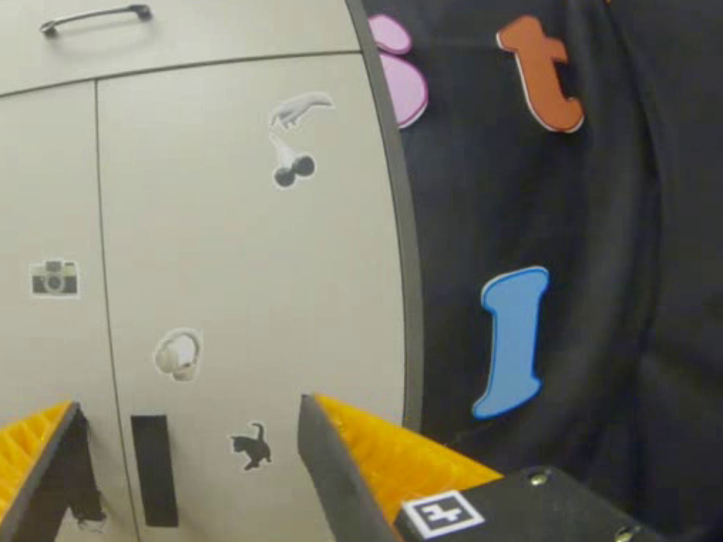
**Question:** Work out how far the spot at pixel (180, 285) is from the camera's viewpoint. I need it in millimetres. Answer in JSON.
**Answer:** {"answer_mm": 348}

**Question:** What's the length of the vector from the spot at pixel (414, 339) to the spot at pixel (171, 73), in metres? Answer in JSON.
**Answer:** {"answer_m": 0.338}

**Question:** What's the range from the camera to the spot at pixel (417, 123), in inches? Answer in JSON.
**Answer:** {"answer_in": 27.9}

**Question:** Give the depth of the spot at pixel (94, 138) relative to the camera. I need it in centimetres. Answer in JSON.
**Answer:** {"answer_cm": 32.7}

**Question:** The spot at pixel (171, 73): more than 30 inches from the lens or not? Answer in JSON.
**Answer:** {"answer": false}

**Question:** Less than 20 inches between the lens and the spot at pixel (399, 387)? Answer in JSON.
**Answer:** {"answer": true}

